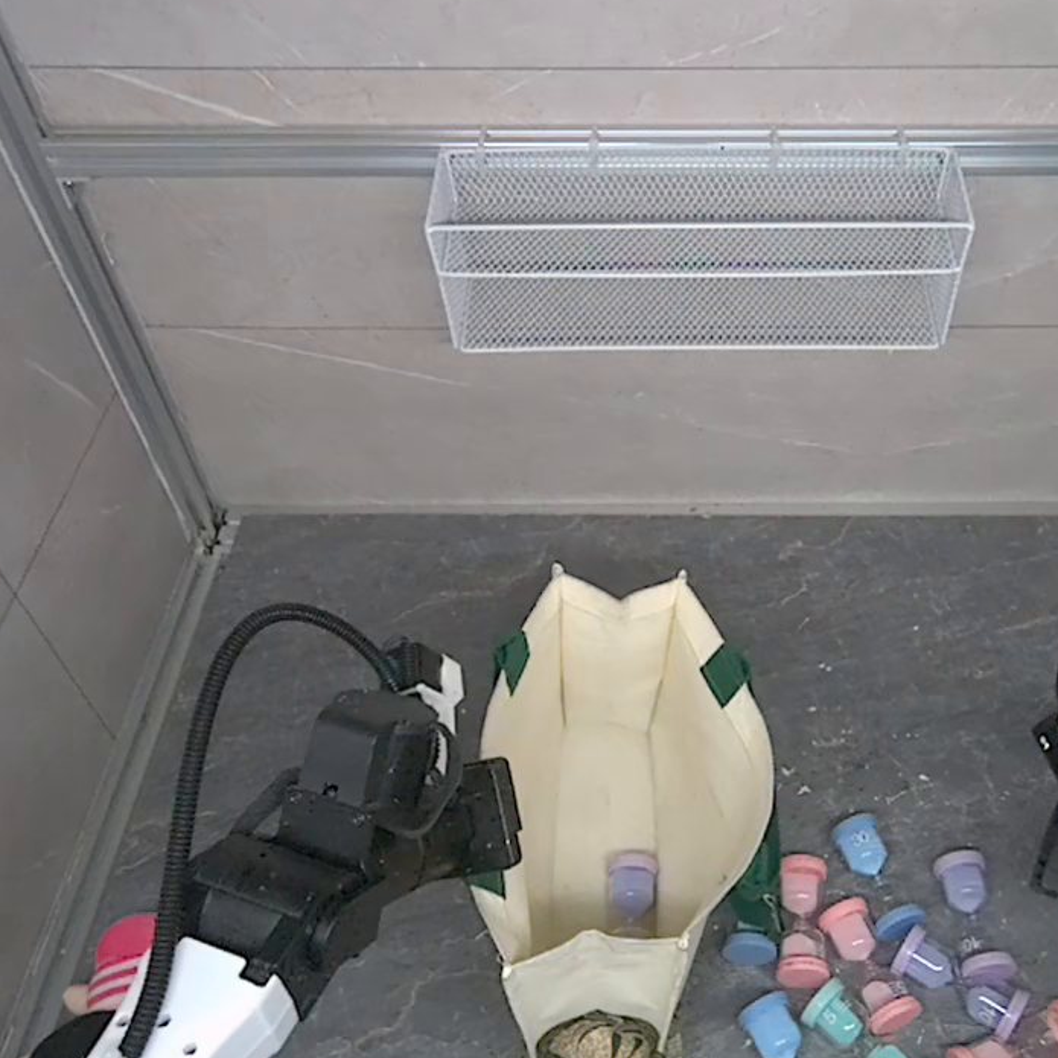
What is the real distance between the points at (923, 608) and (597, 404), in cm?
40.3
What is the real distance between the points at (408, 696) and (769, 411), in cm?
58.0
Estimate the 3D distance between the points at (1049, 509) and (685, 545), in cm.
40.8
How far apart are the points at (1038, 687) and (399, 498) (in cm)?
72.6
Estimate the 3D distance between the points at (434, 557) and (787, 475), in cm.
39.6
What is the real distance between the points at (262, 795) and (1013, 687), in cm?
74.4
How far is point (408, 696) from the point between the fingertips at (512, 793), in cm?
14.9
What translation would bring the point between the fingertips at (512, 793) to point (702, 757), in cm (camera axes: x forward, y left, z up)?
9.1, -13.6, 1.4
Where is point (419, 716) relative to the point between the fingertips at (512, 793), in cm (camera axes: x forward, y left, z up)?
-19.9, 1.8, 7.4
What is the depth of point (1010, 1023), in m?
0.842
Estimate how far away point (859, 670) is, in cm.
110.1
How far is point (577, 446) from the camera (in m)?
1.211
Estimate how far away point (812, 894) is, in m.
0.922
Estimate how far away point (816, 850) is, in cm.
97.8
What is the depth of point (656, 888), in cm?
92.8
